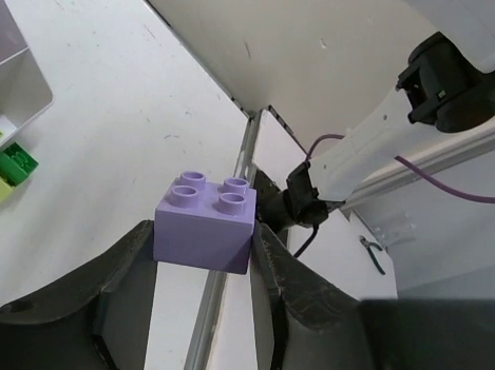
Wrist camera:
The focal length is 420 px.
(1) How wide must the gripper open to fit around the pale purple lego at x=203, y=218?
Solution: 3.1 cm
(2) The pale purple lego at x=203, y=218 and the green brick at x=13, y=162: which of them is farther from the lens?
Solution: the green brick
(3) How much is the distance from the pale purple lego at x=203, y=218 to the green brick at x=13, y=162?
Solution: 28.7 cm
